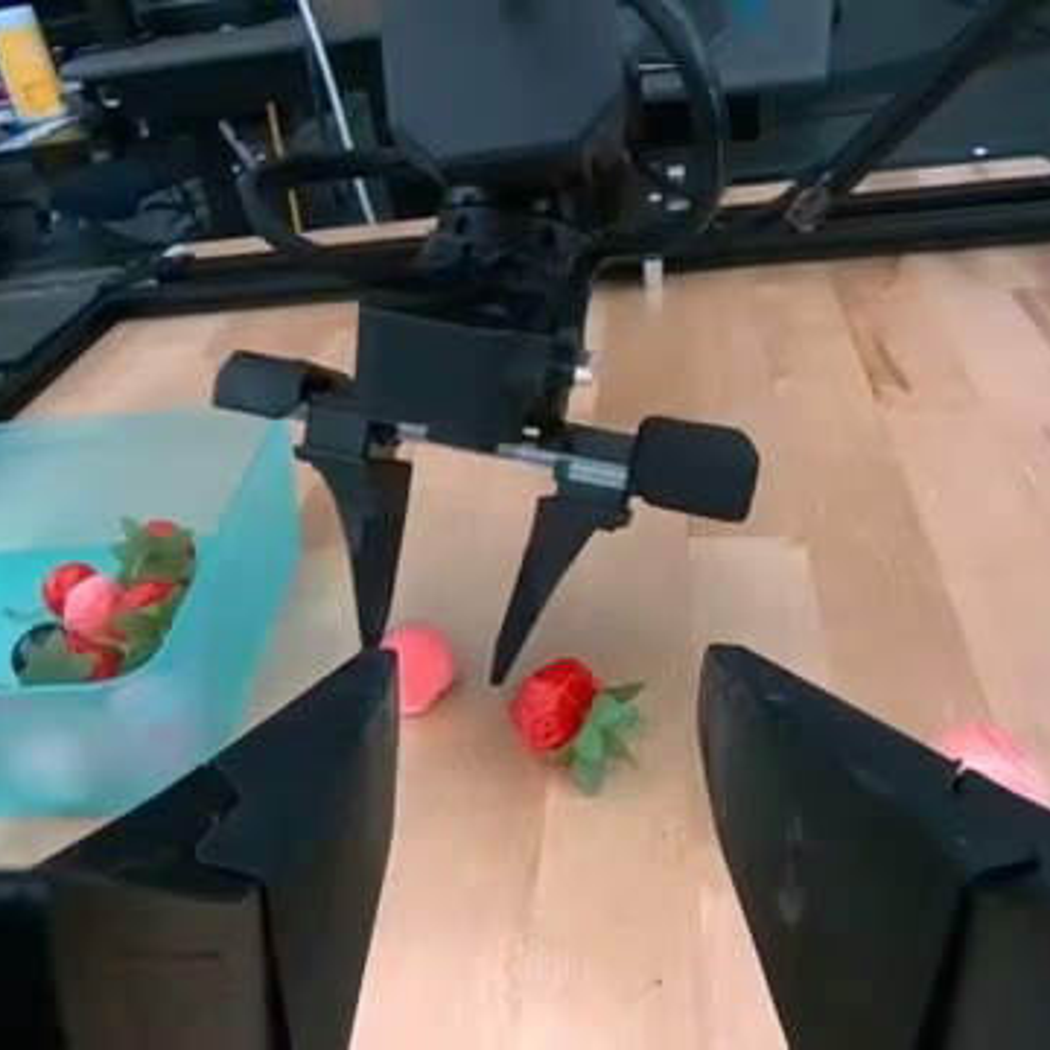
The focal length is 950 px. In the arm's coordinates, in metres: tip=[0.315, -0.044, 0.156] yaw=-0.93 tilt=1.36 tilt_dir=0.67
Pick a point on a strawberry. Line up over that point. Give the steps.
Strawberry: pixel (573, 716)
Where the gripper would land: below the image
Offset right in the image ≈ 0.009 m
Offset up in the image ≈ 0.146 m
Image right, in the arm's axes = (cos(yaw), sin(yaw)) = (cos(-0.93), sin(-0.93)) = (0.598, -0.802)
Image up, in the arm's axes = (-sin(yaw), cos(yaw)) = (0.802, 0.598)
Move = offset right · image right + offset up · image up = 0.009 · (0.598, -0.802) + 0.146 · (0.802, 0.598) = (0.122, 0.080) m
Goal = tip + move = (0.315, -0.044) + (0.122, 0.080) = (0.437, 0.036) m
Distance to move = √(0.122² + 0.080²) = 0.146 m
Already lined up (within 0.02 m)? 0.146 ≥ 0.02, so no
